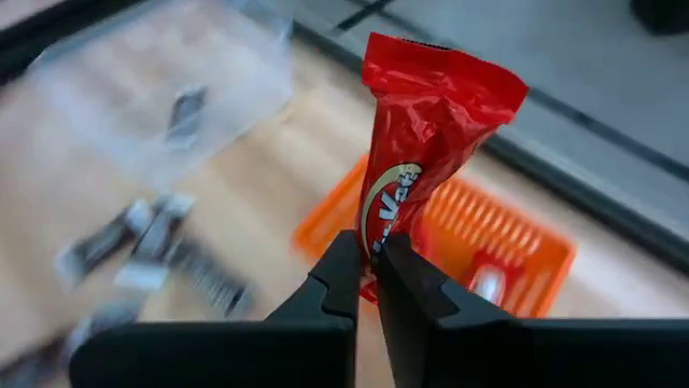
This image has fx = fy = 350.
Q1. If I drew a straight line from the orange bin at [506, 243] to the red candy bar at [431, 129], how long would it be, in millimeters?
A1. around 203 mm

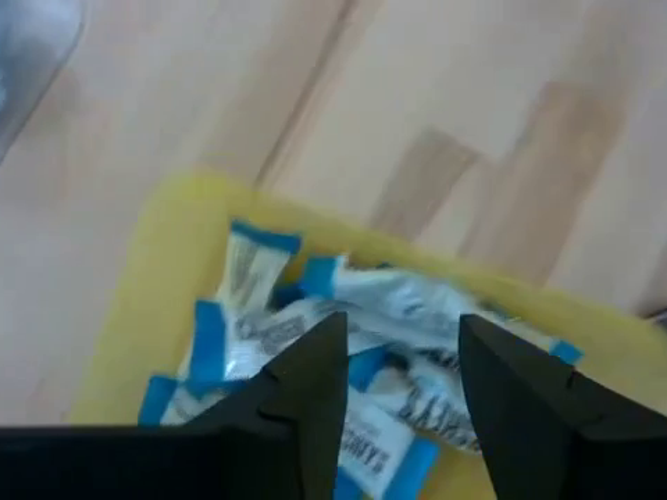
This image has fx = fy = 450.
Q2. If I drew a straight line from the point at [127, 272] to the yellow bin at [139, 327], how long would it be, in millimeters?
A2. around 27 mm

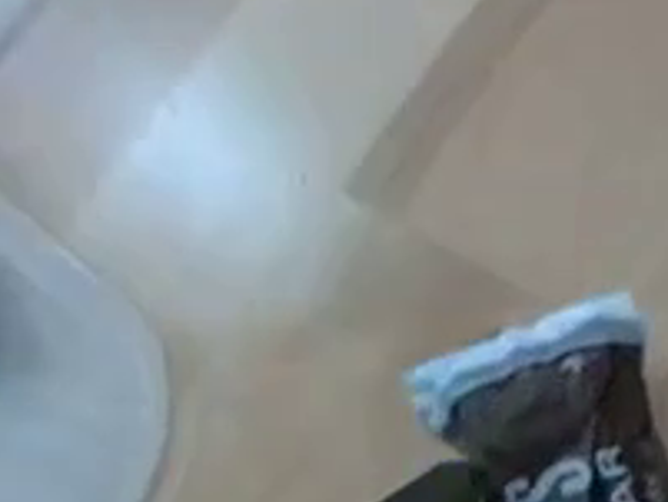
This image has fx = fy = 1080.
Q3. If I drew a straight line from the point at [197, 98] to the point at [257, 267], how long would it be, in millimeters?
A3. around 39 mm

